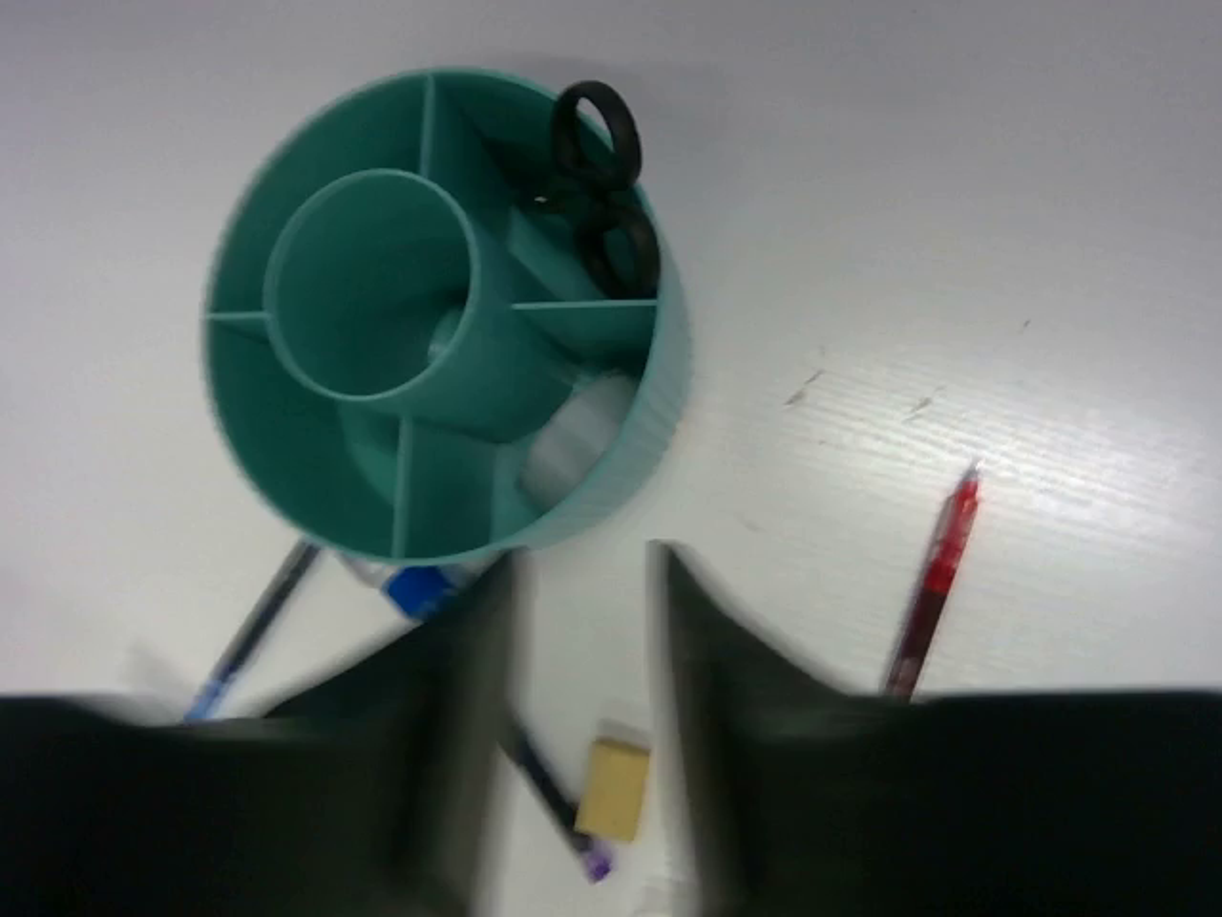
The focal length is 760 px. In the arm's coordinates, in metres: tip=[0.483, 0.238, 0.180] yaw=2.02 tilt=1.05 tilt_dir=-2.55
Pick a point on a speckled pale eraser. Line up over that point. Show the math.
Speckled pale eraser: at (608, 812)
Where the gripper would land: (696, 572)
Error right in the image: about -0.034 m
Error up in the image: about -0.088 m
Image right, in the arm's axes = (cos(yaw), sin(yaw)) = (cos(2.02), sin(2.02)) = (-0.434, 0.901)
Image up, in the arm's axes = (-sin(yaw), cos(yaw)) = (-0.901, -0.434)
Move = error right * image right + error up * image up = -0.034 * (-0.434, 0.901) + (-0.088) * (-0.901, -0.434) = (0.094, 0.008) m
Goal = tip + move = (0.483, 0.238) + (0.094, 0.008) = (0.577, 0.246) m
Distance to move = sqrt(0.094^2 + 0.008^2) = 0.094 m
Lined up to begin with (within 0.02 m)? 0.094 >= 0.02, so no
